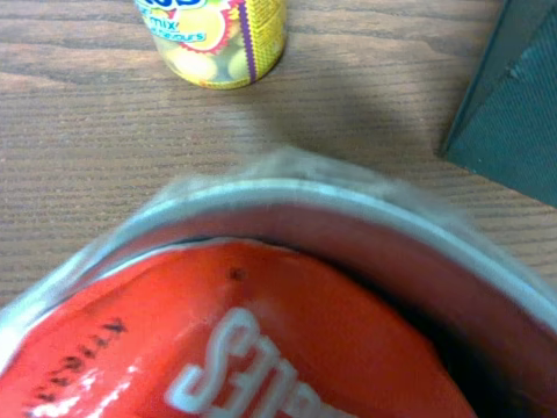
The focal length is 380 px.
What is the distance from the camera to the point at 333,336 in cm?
6.7

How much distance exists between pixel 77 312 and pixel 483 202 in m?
0.142

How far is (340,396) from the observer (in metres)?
0.062

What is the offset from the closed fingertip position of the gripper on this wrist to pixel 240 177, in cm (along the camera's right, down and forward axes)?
(-2.0, -4.6, 5.8)

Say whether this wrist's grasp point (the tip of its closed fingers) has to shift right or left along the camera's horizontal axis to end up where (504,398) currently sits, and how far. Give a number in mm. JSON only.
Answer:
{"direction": "right", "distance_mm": 35}

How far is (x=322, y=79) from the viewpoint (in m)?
0.168

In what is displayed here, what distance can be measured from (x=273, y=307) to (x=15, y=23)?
0.201 meters

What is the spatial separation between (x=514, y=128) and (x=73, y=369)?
131mm

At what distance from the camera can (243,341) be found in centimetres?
6.3

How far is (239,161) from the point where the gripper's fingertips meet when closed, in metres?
0.083

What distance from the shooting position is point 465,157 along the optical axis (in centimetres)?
14.3

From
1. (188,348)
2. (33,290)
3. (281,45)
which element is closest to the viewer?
(188,348)

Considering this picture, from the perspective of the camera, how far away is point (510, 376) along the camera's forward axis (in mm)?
65

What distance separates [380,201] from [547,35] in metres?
0.076

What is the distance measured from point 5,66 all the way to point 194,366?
18.3 centimetres

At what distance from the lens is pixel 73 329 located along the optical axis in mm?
64

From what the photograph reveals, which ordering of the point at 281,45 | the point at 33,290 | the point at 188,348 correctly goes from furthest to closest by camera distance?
the point at 281,45
the point at 33,290
the point at 188,348

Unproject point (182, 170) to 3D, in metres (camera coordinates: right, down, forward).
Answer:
(-0.039, -0.016, 0.156)

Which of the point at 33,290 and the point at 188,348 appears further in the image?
the point at 33,290

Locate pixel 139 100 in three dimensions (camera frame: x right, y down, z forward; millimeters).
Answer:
(-60, -47, 168)

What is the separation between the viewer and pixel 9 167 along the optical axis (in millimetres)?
159

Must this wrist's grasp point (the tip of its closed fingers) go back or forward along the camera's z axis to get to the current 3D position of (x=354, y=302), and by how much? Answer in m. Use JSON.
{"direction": "back", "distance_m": 0.024}

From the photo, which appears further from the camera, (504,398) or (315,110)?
(315,110)

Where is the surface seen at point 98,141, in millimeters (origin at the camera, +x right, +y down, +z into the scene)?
(-75, -28, 162)

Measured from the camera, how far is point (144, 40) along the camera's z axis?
0.180 metres

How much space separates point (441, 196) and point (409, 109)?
0.137 feet
